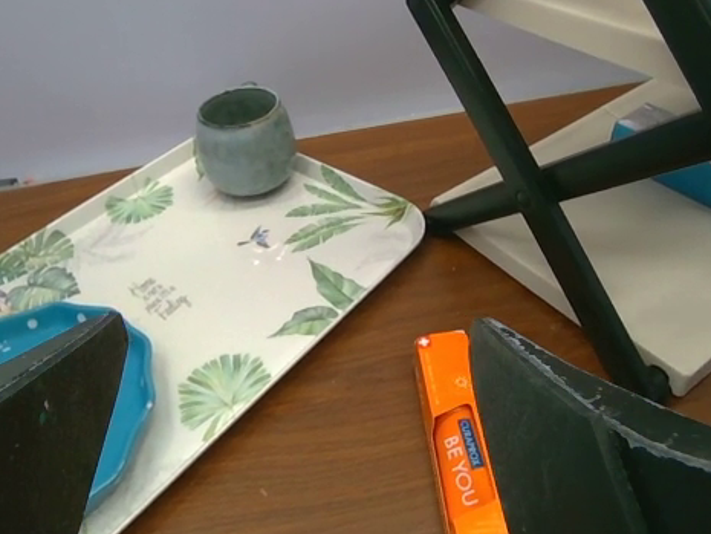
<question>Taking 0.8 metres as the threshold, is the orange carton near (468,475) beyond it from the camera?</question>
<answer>no</answer>
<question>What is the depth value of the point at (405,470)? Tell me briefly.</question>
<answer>The camera is separated from the point at (405,470) by 0.387 metres.</answer>
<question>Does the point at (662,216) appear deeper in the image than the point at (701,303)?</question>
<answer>yes</answer>
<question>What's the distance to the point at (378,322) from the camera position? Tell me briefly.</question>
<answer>From where the picture was taken, the point at (378,322) is about 0.474 metres away.</answer>
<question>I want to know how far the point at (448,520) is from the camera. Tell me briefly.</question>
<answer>The camera is separated from the point at (448,520) by 0.345 metres.</answer>
